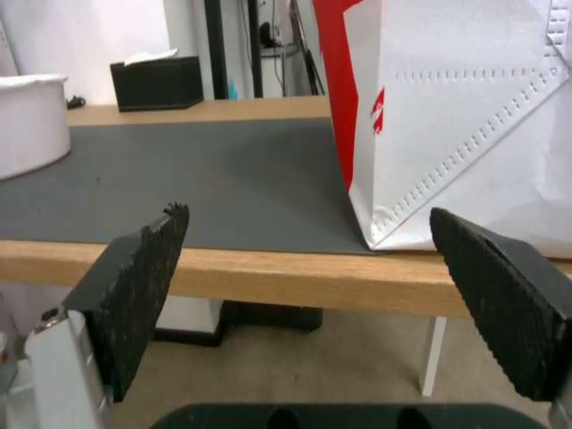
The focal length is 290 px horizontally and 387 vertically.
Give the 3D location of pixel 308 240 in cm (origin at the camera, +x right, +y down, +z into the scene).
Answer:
(1.9, 1.7, 27.2)

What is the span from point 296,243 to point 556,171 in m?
0.196

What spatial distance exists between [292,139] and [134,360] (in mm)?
433

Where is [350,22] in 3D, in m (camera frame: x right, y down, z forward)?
(0.047, -0.110, 0.219)

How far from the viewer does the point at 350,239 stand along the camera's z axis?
269mm

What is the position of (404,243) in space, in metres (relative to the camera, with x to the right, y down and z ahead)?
(0.097, 0.017, 0.243)

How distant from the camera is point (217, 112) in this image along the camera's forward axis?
71.5cm

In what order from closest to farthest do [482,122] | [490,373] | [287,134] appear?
[482,122], [287,134], [490,373]

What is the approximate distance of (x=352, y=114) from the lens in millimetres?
242

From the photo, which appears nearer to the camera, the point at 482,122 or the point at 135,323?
the point at 135,323

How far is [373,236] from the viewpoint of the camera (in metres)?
0.248

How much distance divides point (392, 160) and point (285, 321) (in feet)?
3.493

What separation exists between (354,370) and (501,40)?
1.037m

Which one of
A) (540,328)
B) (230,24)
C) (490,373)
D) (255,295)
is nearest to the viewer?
(540,328)

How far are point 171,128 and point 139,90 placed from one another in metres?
0.253

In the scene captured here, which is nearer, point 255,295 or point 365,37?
point 365,37

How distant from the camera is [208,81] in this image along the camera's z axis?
3.549 feet

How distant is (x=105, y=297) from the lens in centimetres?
7.4

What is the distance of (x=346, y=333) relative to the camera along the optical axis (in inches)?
47.48

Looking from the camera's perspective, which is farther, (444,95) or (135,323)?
(444,95)

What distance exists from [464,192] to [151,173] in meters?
0.377

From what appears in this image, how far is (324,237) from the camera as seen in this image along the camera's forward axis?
0.900 feet

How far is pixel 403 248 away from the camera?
0.245 meters
